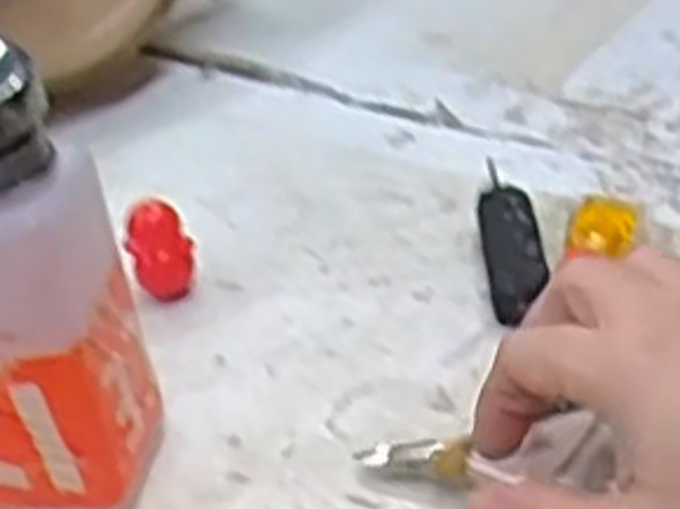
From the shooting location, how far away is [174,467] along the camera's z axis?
16.67 inches

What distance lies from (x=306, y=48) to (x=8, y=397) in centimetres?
32.4

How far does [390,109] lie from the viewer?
1.993 feet

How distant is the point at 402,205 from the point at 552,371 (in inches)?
7.54

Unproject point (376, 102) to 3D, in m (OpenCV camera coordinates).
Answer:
(0.016, -0.068, 0.614)

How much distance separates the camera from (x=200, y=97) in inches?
24.83

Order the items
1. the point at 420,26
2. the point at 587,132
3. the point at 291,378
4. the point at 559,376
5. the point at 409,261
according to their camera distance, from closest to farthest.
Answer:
the point at 559,376 < the point at 291,378 < the point at 409,261 < the point at 587,132 < the point at 420,26

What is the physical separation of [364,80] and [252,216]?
0.116 meters

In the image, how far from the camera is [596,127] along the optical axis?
1.894ft

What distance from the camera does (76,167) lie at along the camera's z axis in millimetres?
382

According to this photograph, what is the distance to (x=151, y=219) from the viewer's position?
493 mm

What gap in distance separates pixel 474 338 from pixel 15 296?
16.8 centimetres

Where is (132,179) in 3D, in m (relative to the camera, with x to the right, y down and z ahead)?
(-0.084, -0.030, 0.561)

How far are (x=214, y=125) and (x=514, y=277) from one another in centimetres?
19.3

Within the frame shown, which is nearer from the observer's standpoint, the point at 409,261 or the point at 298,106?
the point at 409,261

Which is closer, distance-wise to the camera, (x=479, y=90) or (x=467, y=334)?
(x=467, y=334)

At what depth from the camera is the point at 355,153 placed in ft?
1.891

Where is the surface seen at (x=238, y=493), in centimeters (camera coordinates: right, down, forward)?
(-3.1, 7.2, 41.1)

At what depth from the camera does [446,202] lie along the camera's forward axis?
0.539 m

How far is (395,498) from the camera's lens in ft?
1.318

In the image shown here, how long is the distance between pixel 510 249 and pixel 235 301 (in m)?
0.101

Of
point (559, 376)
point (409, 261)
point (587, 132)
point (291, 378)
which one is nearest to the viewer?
point (559, 376)
